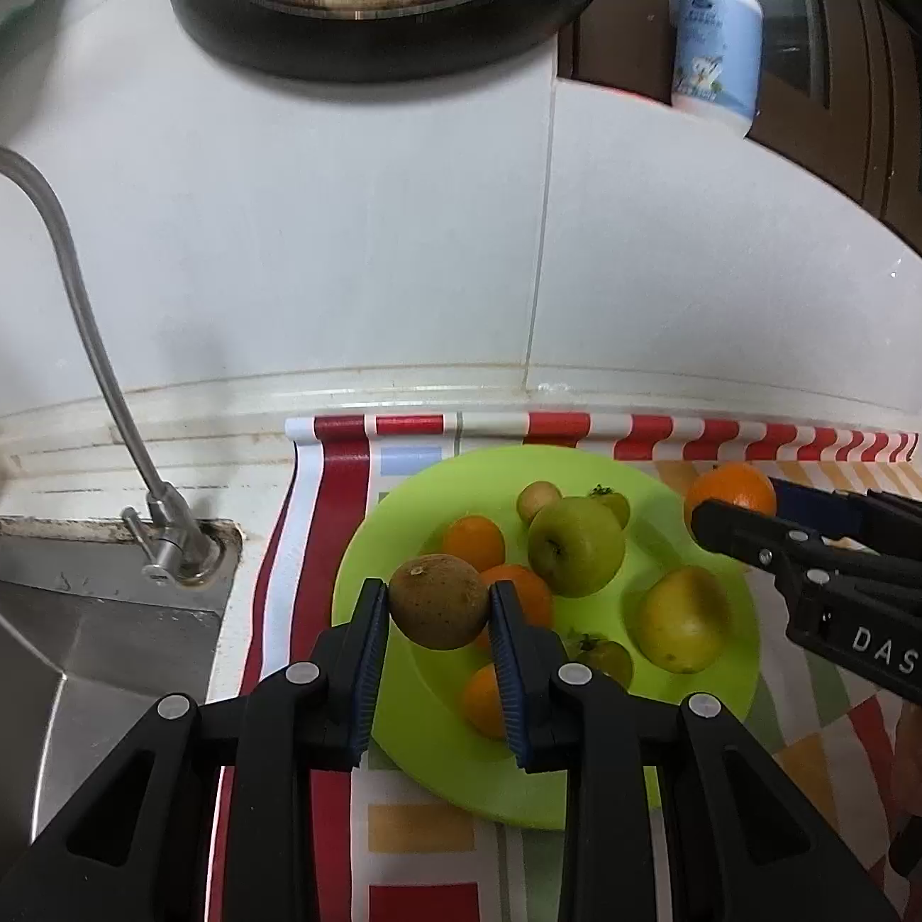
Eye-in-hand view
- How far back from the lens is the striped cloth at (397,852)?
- about 12.2 cm
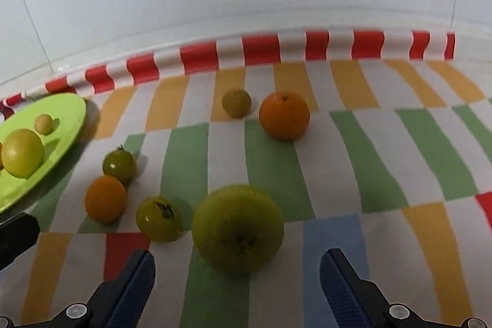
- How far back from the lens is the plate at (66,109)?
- about 32.1 cm
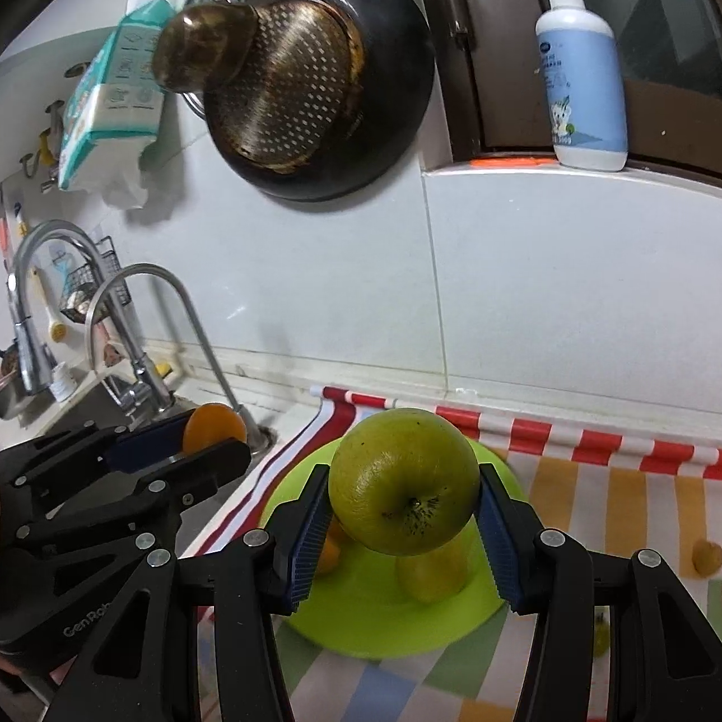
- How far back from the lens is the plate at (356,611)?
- about 20.4 cm
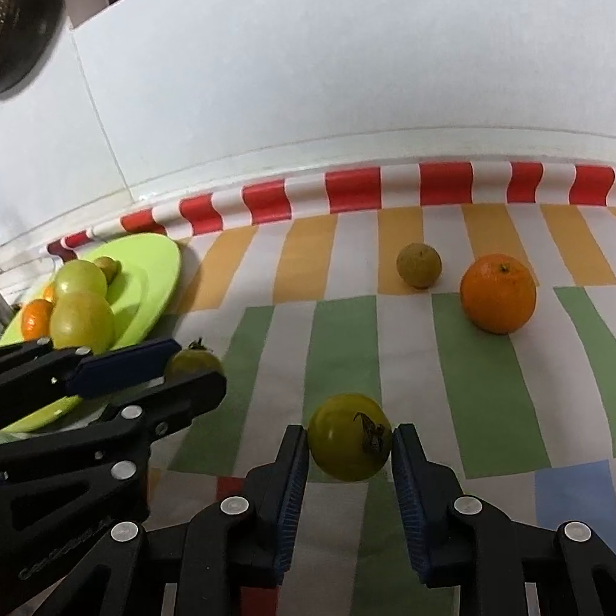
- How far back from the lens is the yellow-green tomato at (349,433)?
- about 11.2 cm
